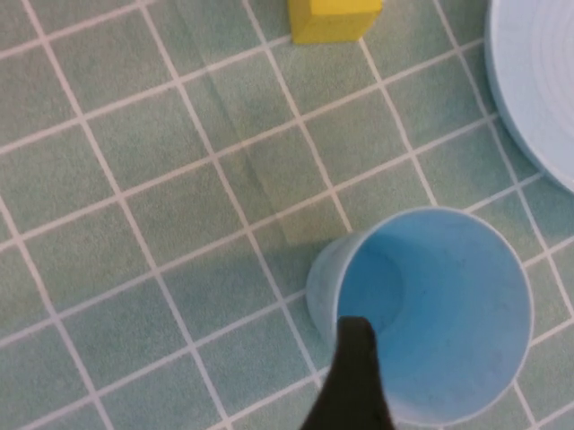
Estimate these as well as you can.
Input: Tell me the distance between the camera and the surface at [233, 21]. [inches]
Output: Approx. 10.7 inches.
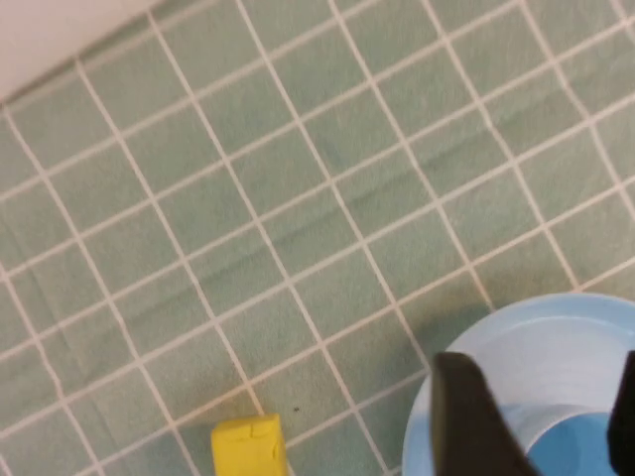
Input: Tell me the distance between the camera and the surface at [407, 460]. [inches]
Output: Approx. 13.1 inches.
